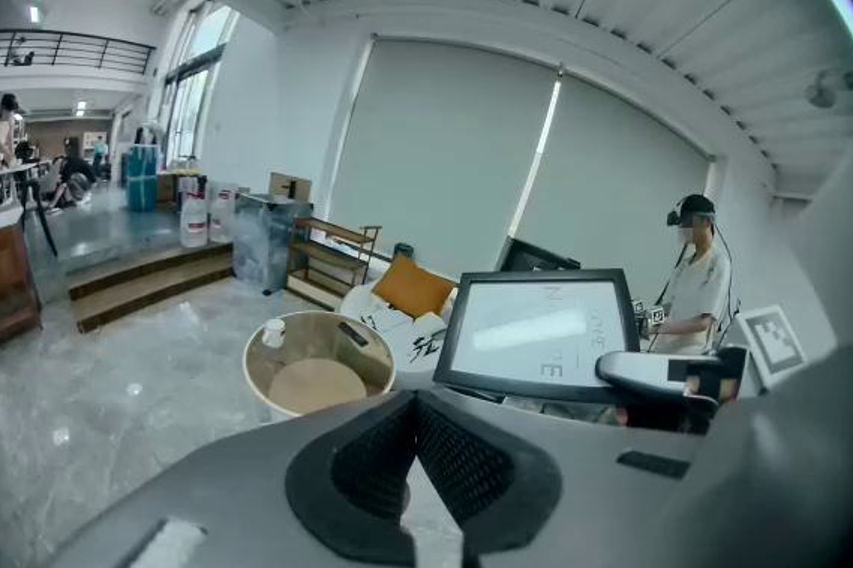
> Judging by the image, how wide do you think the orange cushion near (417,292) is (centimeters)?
around 50.0 centimeters
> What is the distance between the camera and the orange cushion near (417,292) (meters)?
around 1.726 meters
